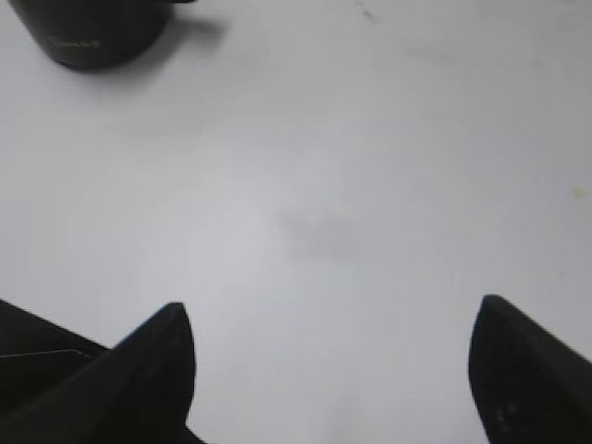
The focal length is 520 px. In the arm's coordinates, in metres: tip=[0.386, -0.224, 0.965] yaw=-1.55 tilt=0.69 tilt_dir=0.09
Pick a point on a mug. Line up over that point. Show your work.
Mug: at (86, 34)
Spot straight below the gripper: (348, 359)
Offset right in the picture ≈ -0.143 m
Offset up in the picture ≈ 0.180 m
Picture right, in the arm's axes = (cos(yaw), sin(yaw)) = (cos(-1.55), sin(-1.55)) = (0.021, -1.000)
Picture up, in the arm's axes = (-sin(yaw), cos(yaw)) = (1.000, 0.021)
Move = offset right × picture right + offset up × picture up = -0.143 × (0.021, -1.000) + 0.180 × (1.000, 0.021) = (0.177, 0.147) m
Goal = tip + move = (0.386, -0.224) + (0.177, 0.147) = (0.563, -0.077) m
Distance to move = √(0.177² + 0.147²) = 0.230 m
Already lined up (within 0.02 m)? 0.230 ≥ 0.02, so no
